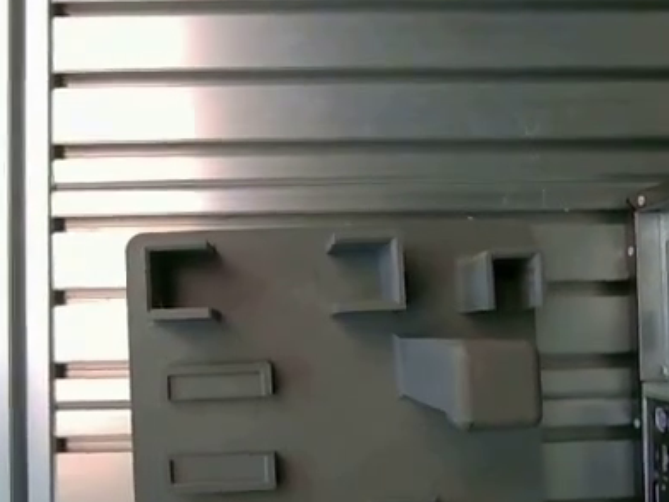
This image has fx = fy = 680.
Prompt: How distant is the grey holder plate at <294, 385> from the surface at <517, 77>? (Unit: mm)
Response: 211

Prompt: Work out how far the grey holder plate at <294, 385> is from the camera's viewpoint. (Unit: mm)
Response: 354

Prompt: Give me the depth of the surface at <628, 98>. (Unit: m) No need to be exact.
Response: 0.40

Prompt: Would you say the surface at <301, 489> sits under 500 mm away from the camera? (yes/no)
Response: yes

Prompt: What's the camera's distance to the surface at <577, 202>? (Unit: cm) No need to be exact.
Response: 39

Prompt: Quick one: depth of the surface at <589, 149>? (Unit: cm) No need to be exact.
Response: 39

